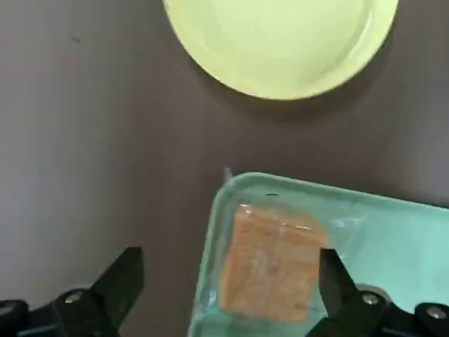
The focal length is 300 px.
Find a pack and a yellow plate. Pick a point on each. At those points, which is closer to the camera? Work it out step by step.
Pack: pixel (271, 263), depth ~ 21.8 cm
Yellow plate: pixel (279, 20), depth ~ 24.8 cm
Comparison: 21.8 < 24.8
Closer: pack
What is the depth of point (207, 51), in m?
0.241
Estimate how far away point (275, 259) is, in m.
0.218
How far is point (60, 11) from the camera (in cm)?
24.6
